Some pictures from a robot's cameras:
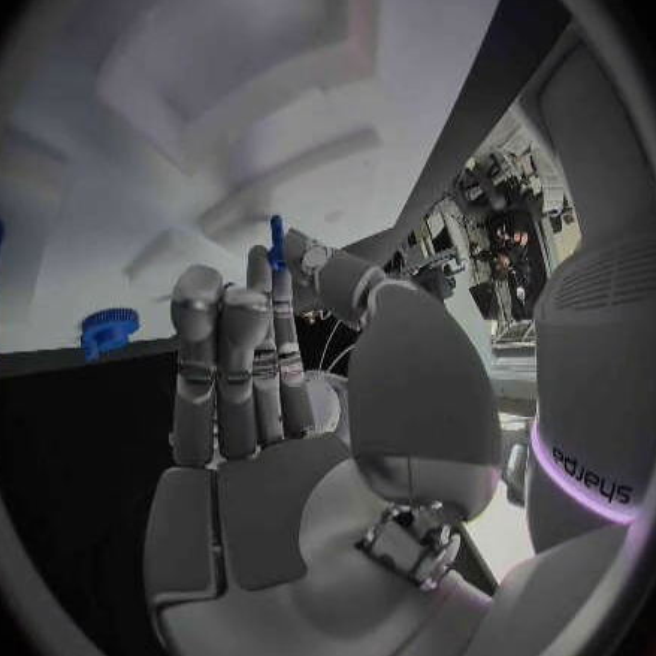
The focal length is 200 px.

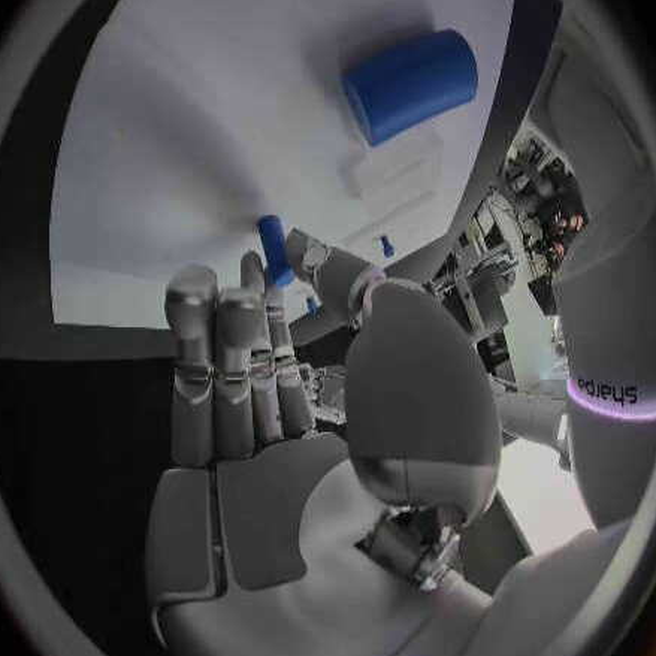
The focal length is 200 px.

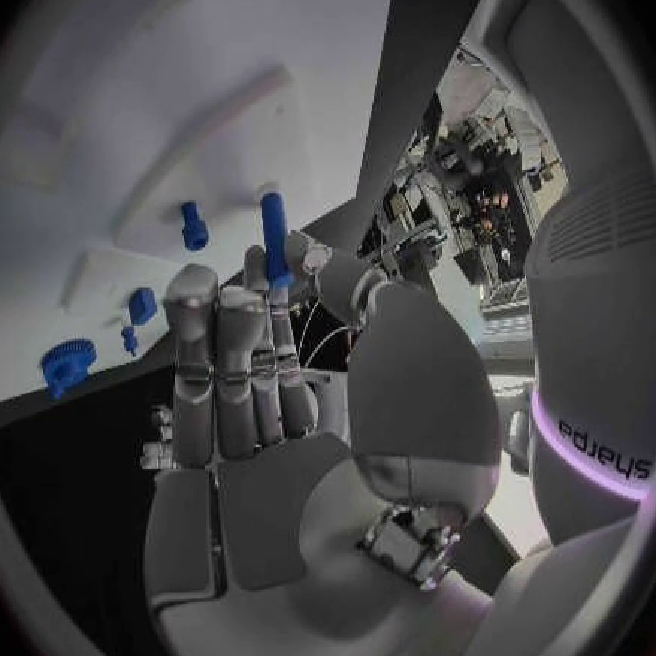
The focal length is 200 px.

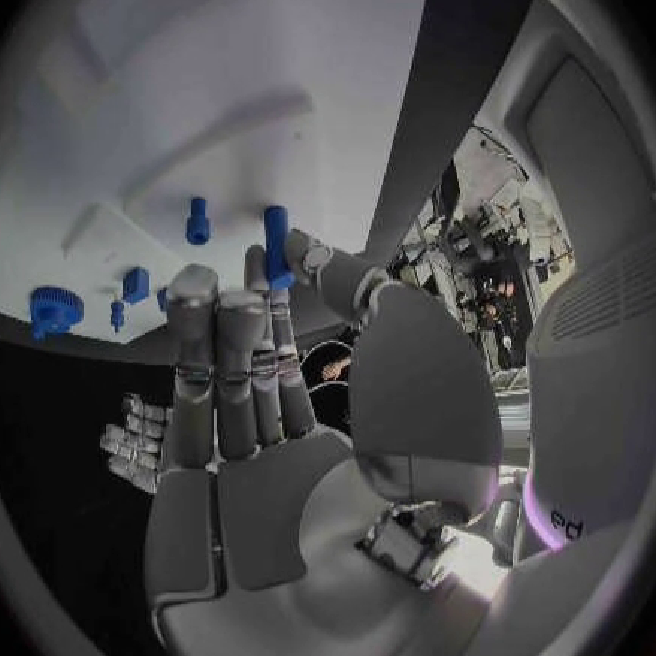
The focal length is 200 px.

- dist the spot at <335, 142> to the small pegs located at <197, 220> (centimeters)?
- around 7.9 cm
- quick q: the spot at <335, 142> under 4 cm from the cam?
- no
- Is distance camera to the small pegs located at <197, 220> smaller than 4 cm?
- no
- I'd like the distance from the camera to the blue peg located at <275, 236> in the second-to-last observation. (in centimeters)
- around 11.3 cm
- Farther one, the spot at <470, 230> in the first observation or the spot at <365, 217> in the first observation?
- the spot at <470, 230> in the first observation
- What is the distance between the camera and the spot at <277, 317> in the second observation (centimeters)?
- around 12.0 cm
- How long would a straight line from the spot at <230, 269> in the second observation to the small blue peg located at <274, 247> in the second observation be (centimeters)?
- around 7.5 cm
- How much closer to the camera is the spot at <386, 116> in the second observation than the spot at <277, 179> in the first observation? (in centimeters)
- 2.8 cm
